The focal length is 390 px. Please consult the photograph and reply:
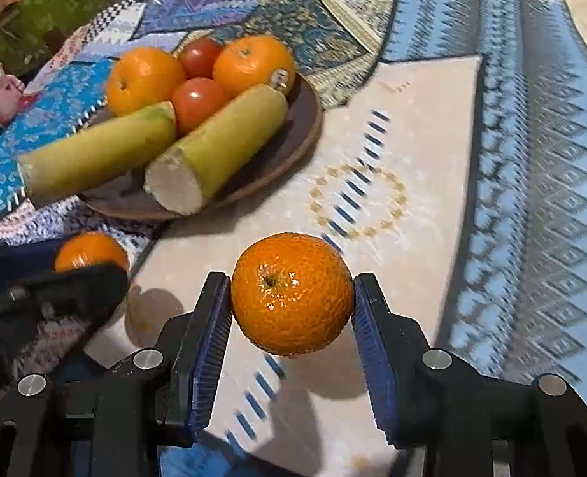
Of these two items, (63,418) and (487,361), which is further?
(487,361)

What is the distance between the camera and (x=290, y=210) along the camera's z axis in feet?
0.726

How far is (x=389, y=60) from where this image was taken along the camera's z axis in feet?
0.985

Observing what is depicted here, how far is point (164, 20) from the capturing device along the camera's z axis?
44.1cm

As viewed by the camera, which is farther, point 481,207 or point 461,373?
point 481,207

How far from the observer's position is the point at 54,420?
0.064 metres

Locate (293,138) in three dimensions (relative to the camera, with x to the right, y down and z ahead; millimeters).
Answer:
(0, -64, 246)

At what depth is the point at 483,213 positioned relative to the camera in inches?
7.26

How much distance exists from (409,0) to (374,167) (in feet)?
0.723

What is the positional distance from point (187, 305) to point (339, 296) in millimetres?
116

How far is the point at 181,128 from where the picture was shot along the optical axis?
25.2cm

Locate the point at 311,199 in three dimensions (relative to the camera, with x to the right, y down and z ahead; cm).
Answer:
(1.0, -2.2, 22.2)

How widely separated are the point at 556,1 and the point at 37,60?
1683mm

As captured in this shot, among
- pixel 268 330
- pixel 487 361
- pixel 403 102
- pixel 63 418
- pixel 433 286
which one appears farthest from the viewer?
pixel 403 102

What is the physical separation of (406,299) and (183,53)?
254 mm

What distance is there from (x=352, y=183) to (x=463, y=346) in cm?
11.2

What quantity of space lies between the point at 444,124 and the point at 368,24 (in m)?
0.175

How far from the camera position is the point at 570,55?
0.196 m

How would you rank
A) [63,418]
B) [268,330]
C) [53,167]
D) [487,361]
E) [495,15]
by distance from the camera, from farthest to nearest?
[495,15] → [53,167] → [487,361] → [268,330] → [63,418]

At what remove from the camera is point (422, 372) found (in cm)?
7.6

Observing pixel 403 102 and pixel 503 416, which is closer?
pixel 503 416

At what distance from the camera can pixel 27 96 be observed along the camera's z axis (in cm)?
82.4

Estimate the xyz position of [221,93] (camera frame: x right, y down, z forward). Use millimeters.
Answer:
(-50, -98, 253)
